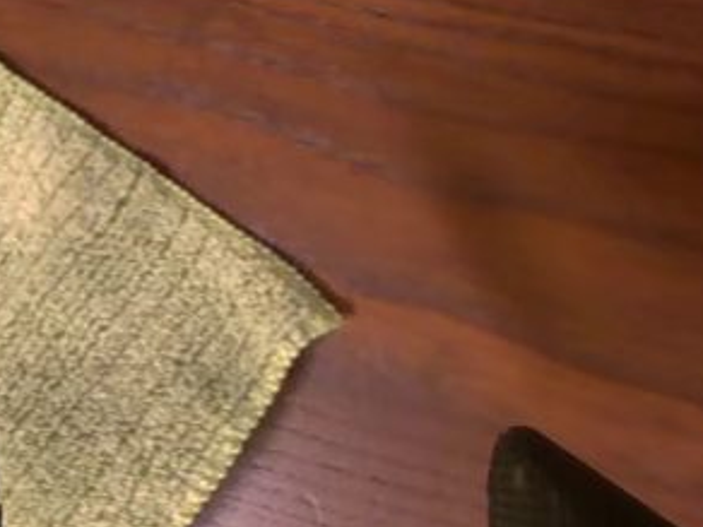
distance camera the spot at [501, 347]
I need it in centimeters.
17.6
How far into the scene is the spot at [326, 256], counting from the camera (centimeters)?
18.1
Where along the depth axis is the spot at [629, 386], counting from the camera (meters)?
0.173
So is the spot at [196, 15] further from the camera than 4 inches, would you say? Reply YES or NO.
YES
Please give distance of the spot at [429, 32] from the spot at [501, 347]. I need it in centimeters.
7.1
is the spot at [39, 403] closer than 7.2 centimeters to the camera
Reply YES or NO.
NO
